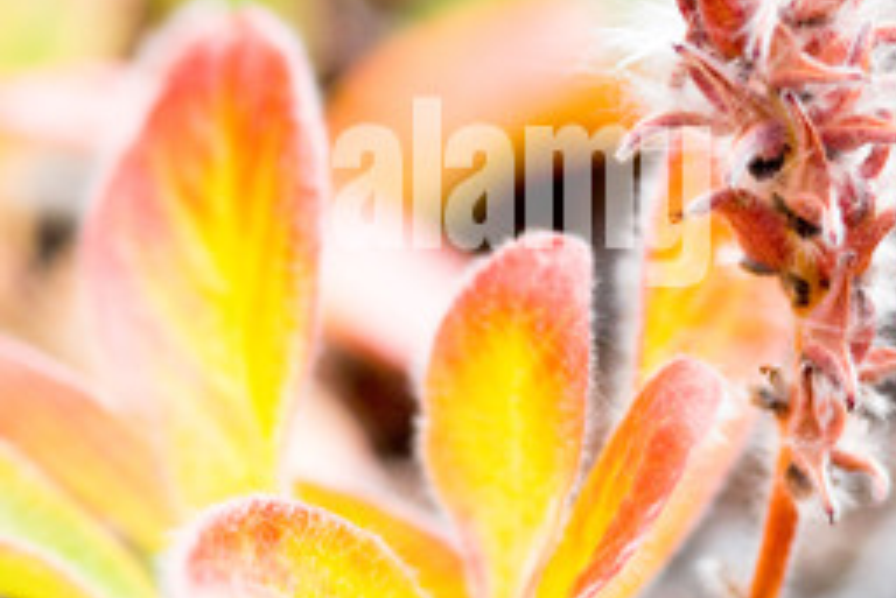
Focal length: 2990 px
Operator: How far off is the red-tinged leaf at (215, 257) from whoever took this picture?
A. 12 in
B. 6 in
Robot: B
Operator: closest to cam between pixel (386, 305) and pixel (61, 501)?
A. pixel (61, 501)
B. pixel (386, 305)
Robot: A
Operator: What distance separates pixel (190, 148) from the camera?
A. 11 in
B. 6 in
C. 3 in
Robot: B
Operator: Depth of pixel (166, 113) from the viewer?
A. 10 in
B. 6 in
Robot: B
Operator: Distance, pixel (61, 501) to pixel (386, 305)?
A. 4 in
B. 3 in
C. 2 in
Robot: C
